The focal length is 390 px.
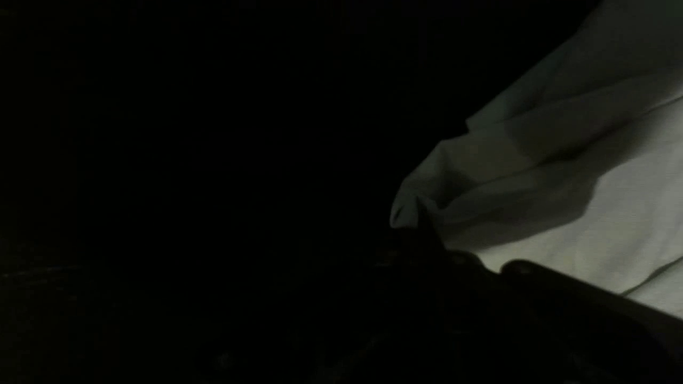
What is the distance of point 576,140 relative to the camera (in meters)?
0.16

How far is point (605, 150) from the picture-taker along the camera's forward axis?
0.558ft

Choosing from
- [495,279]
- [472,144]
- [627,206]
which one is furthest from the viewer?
[627,206]

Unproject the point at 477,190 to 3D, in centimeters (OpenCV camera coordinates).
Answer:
(5.5, -0.1, 15.9)

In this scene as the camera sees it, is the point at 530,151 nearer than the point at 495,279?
No

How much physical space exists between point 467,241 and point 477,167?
33mm

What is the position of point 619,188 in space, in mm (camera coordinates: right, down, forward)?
(138, -3, 196)

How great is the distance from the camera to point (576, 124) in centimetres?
15.7

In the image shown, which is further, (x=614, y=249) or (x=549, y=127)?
(x=614, y=249)

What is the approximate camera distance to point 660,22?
141 millimetres

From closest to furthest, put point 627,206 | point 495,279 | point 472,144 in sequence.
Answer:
point 495,279
point 472,144
point 627,206

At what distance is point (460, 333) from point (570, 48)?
0.12 meters

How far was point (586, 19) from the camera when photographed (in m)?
0.14

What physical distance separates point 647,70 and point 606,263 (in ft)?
0.38

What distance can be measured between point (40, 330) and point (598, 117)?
0.724 feet

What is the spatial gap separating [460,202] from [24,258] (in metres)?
0.15

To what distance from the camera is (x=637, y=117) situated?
0.550 feet

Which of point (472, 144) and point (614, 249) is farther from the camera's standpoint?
point (614, 249)

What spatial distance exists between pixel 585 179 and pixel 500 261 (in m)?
0.05

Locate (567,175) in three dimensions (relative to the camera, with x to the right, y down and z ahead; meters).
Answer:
(0.097, -0.008, 0.168)

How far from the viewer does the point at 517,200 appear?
0.16 m

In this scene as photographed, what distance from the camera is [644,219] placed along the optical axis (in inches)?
8.34

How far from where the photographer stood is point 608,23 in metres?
0.14
